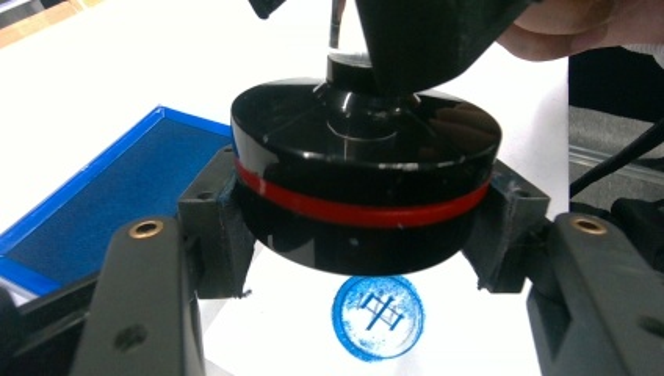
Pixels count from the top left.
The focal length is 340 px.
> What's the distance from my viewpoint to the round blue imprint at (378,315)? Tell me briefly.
About 16.2cm from the camera.
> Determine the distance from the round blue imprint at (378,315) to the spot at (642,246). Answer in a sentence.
My estimate is 23.6cm.
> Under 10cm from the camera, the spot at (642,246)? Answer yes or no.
no
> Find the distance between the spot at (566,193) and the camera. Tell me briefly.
About 20.6cm from the camera.
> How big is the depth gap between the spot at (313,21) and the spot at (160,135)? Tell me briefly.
Roughly 13.7cm.
